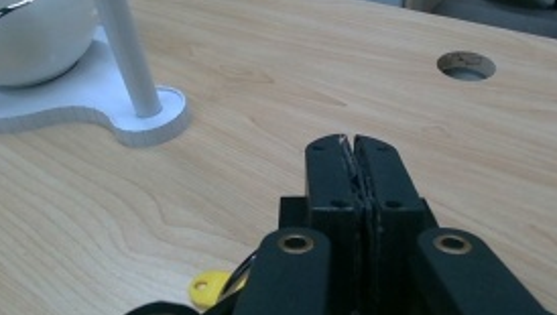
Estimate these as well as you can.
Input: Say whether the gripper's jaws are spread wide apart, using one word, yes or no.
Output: No
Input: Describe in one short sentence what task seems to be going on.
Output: A black gripper with closed jaws is over a wooden table, perhaps about to handle the items there, but the exact task isn't clear.
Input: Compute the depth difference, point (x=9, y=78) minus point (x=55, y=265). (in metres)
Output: 0.103
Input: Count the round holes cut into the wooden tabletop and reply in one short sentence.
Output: There is one round hole in the tabletop.
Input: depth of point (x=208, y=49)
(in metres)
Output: 0.439
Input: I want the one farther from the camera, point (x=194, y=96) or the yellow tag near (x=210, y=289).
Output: point (x=194, y=96)
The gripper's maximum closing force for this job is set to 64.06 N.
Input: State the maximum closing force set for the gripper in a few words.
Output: 64.06 N
